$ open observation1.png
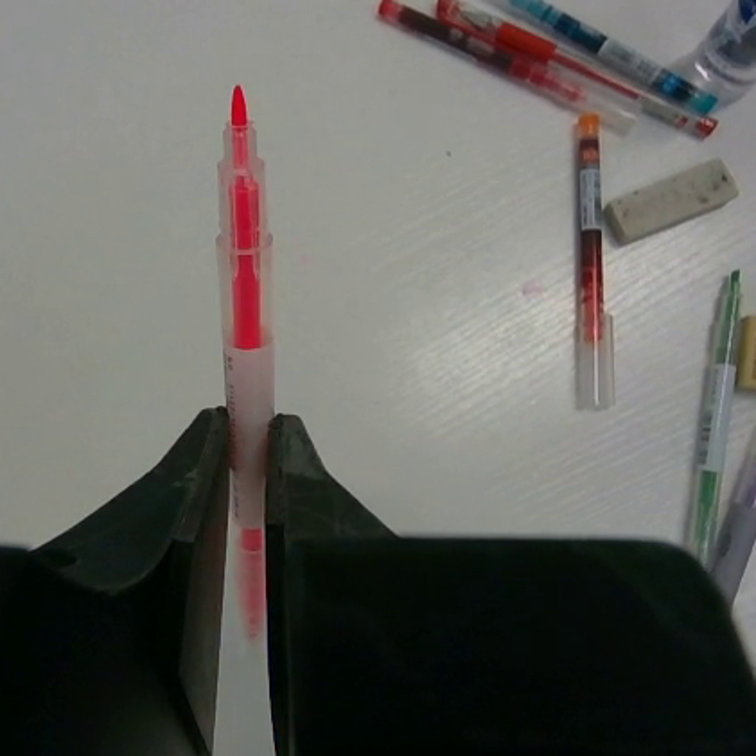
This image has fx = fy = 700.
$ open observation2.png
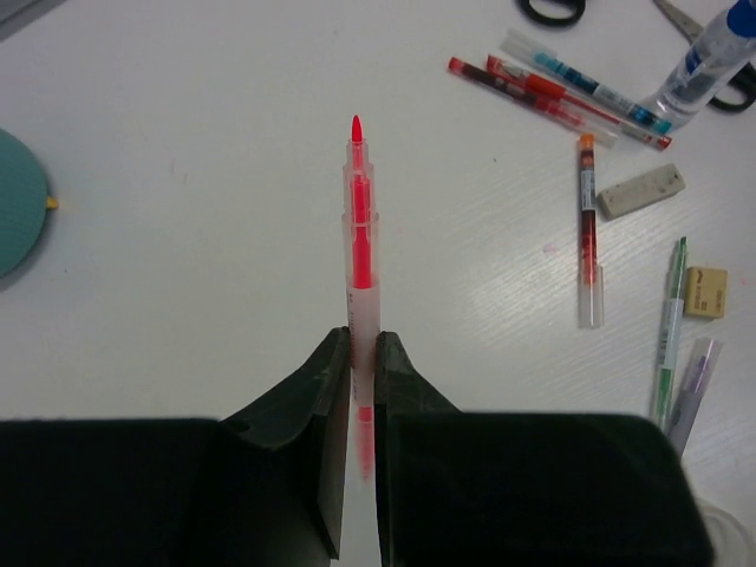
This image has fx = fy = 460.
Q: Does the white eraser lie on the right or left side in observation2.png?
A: right
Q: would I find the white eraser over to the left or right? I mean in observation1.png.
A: right
